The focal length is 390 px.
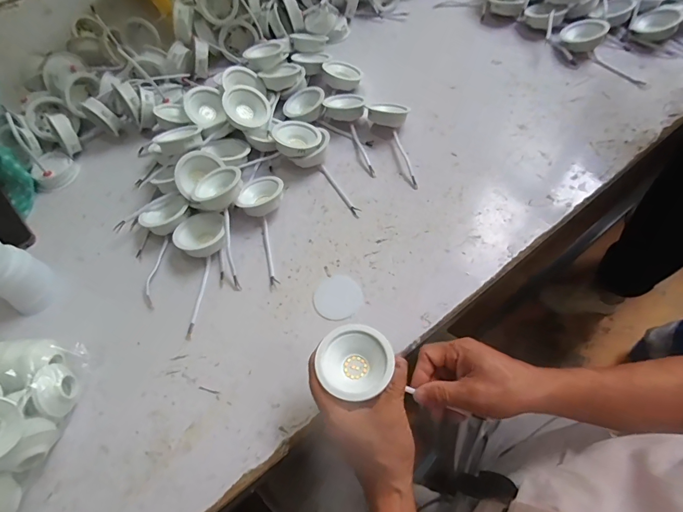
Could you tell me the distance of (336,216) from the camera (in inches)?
21.86

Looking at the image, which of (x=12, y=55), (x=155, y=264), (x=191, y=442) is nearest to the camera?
(x=191, y=442)

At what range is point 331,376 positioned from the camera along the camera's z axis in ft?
1.171

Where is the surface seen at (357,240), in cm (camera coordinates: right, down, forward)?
(2.2, -2.1, 53.3)

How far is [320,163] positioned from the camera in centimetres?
60.3

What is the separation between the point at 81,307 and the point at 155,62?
44.9 centimetres

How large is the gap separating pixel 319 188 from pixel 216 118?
0.652 feet

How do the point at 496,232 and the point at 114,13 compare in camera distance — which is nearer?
the point at 496,232

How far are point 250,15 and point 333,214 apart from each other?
1.404 feet

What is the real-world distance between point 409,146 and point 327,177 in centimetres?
13.5

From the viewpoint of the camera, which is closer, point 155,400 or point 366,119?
point 155,400

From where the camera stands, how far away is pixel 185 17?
2.264 ft

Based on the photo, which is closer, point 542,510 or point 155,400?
point 542,510

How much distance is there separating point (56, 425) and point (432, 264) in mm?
463

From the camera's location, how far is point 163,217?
0.553m

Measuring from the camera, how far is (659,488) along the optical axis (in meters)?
0.240

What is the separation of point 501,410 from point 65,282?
1.832 ft

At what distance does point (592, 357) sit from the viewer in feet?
3.809

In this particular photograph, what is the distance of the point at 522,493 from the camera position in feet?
1.097

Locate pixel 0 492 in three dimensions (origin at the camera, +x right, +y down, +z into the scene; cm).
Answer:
(-33.7, 23.4, 38.9)

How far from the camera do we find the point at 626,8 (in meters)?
0.686

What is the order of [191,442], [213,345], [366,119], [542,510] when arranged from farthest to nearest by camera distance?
[366,119] → [213,345] → [191,442] → [542,510]

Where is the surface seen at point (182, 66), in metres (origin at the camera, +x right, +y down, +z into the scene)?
(-0.279, -0.333, 0.692)
